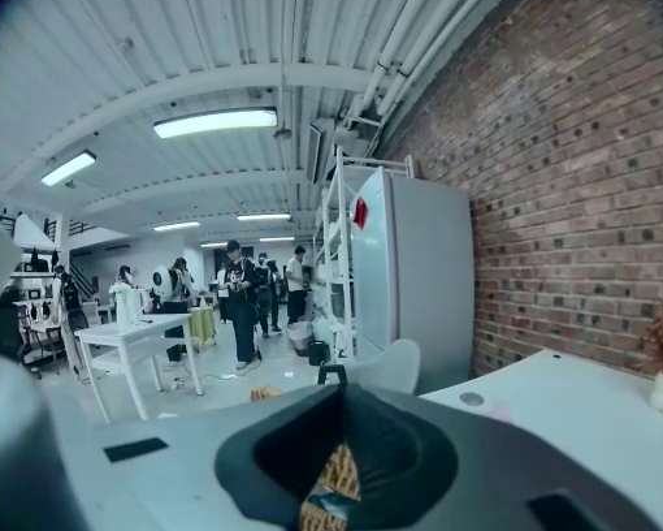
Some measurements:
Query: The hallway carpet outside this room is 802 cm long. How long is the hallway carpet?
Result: 802 cm
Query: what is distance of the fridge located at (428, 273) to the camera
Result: ~88 centimeters
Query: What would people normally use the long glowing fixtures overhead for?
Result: Lighting up the room
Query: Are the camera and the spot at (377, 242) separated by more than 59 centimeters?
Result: yes
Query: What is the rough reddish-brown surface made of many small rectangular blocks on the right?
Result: A brick wall
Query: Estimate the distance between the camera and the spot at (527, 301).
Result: ~67 centimeters
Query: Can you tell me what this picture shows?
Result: It shows a large indoor workspace with a brick wall on the right, a tall fridge, white tables, and several people standing in the background under long ceiling lights.
